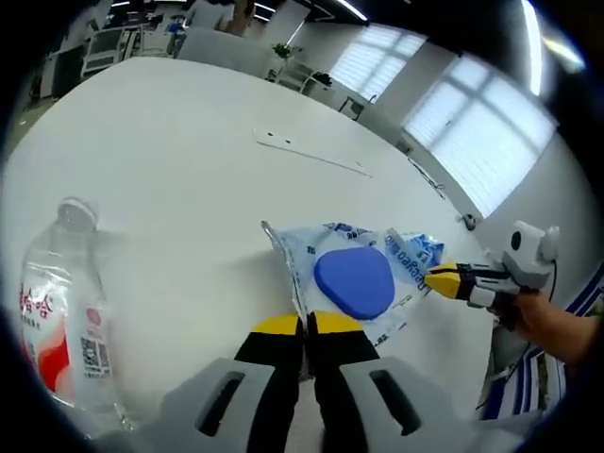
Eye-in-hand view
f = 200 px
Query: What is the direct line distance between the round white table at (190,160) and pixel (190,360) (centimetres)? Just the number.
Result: 18.1
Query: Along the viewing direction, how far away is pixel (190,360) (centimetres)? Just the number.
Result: 7.8
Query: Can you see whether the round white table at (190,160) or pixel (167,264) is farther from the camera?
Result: round white table at (190,160)
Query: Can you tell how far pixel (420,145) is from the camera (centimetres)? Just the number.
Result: 216.5
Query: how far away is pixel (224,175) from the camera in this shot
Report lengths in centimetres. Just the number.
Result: 18.8
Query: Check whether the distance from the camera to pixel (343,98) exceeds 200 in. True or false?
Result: false
